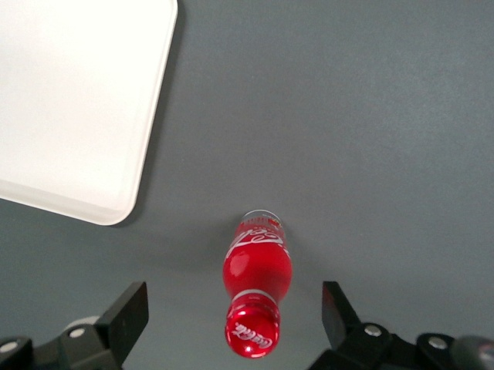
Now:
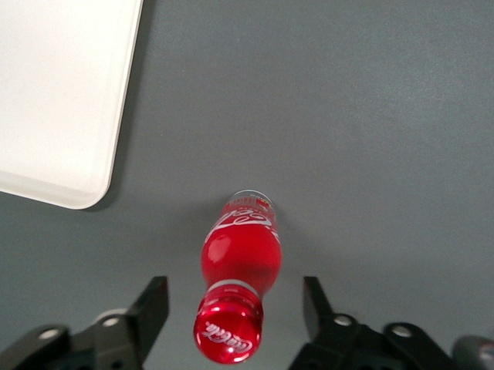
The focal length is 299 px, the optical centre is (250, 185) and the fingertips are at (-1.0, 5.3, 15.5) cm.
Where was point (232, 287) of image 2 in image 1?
[255, 295]
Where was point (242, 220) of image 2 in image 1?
[259, 238]
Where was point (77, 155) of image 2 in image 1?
[107, 176]
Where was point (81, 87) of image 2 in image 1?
[113, 117]
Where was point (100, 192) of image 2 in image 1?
[127, 210]
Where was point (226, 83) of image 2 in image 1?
[241, 115]
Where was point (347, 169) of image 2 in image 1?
[349, 191]
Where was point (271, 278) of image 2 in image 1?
[284, 288]
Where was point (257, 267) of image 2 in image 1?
[273, 280]
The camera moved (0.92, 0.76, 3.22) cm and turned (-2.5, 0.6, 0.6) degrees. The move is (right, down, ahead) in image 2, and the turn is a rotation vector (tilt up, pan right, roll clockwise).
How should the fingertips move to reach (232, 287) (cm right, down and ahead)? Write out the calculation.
Same point in image 1: (255, 295)
Lens distortion: small
Corrected for the turn = (255, 295) rotated by (2.5, -0.6, -0.6) degrees = (253, 280)
Disparity in x = 253 - 232 = 21 px
Pixels from centre = 253 - 250 = 3 px
Depth = (focal length × move right - pixels from centre × move ahead) / disparity = (299 × 0.92 - 3 × 3.22) / 21 = (275.08 - 9.66) / 21 = 265.42 / 21 = 12.6 cm
Right of the camera = (x - centre x) × depth / focal length = (232 - 250) × 12.6 / 299 = -0.8 cm
Down from the camera = (y - centre y) × depth / focal length = (287 - 185) × 12.6 / 299 = 4.3 cm
Offset = (right, down, depth) - fingertips = (-0.8, 4.3, 12.6) - (-1.0, 5.3, 15.5) = (0.2, -1.0, -2.9) cm
Between the fingers? maybe
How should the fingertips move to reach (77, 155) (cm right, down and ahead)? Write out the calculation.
Same point in image 1: (107, 176)
Lens distortion: small
Corrected for the turn = (107, 176) rotated by (2.5, -0.6, -0.6) degrees = (103, 164)
Disparity in x = 103 - 77 = 26 px
Pixels from centre = 103 - 250 = -147 px
Depth = (focal length × move right - pixels from centre × move ahead) / disparity = (299 × 0.92 - (-147) × 3.22) / 26 = (275.08 - (-473.34)) / 26 = 748.42 / 26 = 28.8 cm
Right of the camera ≈ -16.9 cm
Down from the camera ≈ -2.9 cm
Offset = (right, down, depth) - fingertips = (-16.9, -2.9, 28.8) - (-1.0, 5.3, 15.5) = (-15.9, -8.2, 13.3) cm
Between the fingers? no
